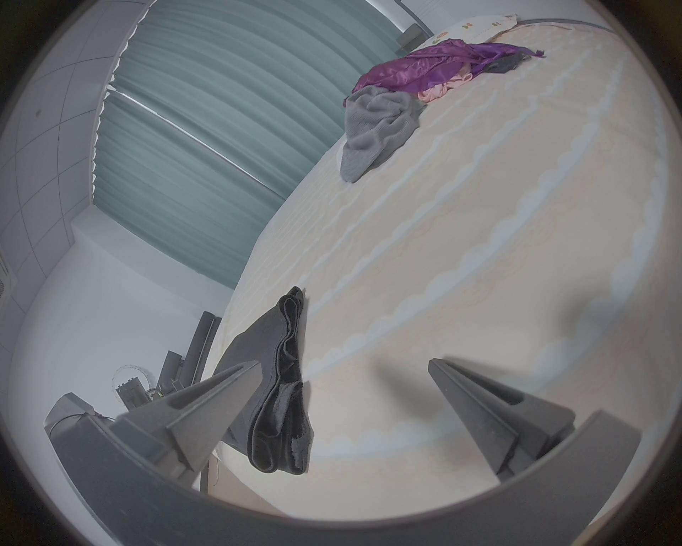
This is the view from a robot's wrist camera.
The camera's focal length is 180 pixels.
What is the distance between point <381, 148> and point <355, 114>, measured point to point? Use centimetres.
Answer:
9.4cm
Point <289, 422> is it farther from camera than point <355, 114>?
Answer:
no
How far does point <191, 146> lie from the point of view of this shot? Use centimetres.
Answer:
112.1cm
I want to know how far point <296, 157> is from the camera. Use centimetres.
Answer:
134.4cm
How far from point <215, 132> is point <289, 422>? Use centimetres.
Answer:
188.2cm
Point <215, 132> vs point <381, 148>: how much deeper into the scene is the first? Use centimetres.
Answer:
83.0cm
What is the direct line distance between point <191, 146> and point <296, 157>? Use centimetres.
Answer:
97.1cm
